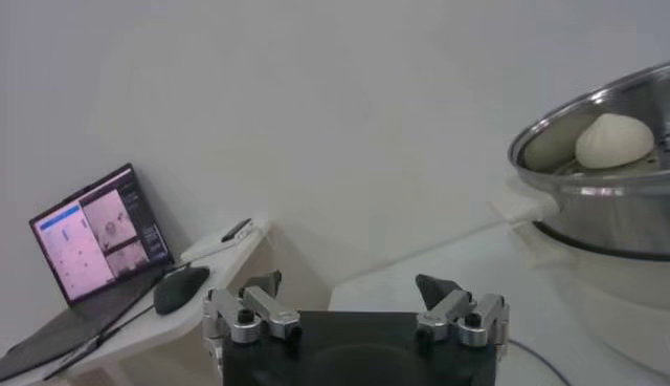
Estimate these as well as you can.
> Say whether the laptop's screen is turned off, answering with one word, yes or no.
No
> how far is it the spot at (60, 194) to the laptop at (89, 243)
It comes to 14.3 cm.
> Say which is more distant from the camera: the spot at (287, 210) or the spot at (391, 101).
The spot at (287, 210) is further away.
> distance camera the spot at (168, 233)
Around 82.6 cm.
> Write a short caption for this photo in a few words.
Robot gripper facing a laptop and a steamer
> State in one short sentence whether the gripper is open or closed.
The gripper is open.
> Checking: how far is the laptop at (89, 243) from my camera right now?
I'd estimate 83.4 cm.
